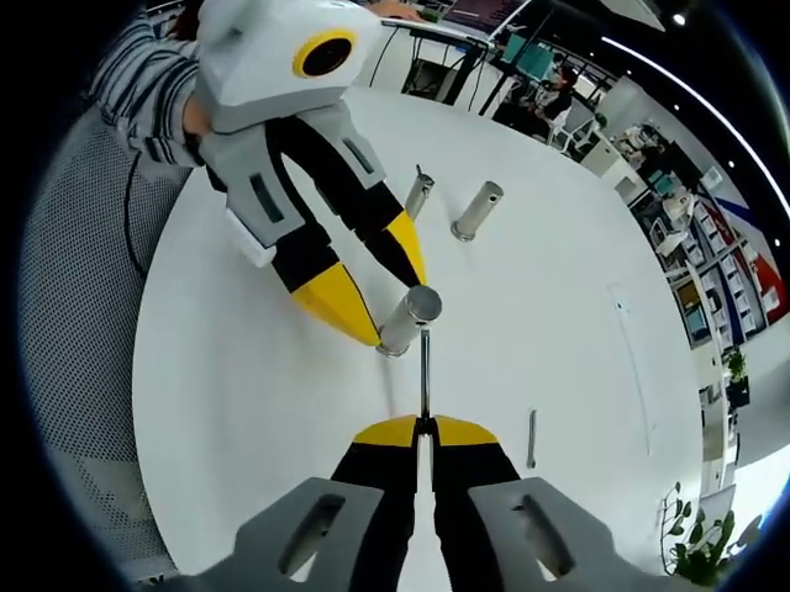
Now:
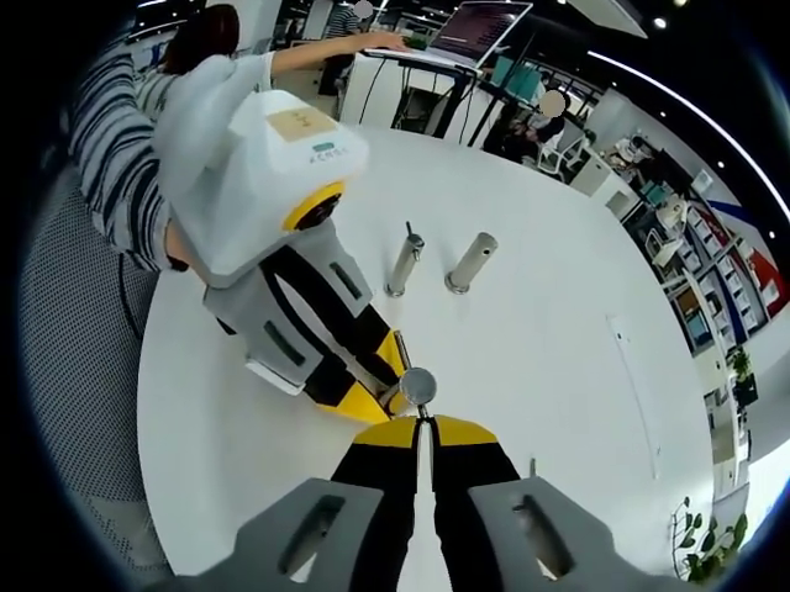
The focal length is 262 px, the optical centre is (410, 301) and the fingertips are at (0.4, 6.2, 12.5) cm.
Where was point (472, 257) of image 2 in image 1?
[478, 204]
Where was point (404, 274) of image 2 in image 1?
[415, 207]
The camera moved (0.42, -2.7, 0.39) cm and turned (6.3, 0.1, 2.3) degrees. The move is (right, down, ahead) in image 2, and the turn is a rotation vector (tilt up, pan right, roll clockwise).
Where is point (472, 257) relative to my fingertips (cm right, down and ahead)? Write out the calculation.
Same point in image 1: (478, 204)
Lens distortion: too large to triangulate
Depth: about 21.7 cm
Right of the camera: about 5.3 cm
Down from the camera: about -3.7 cm
Offset = (right, down, depth) - fingertips = (5.3, -3.7, 21.7) - (0.4, 6.2, 12.5) = (4.9, -9.9, 9.2) cm
If I closed now, would that point be between the fingertips? no
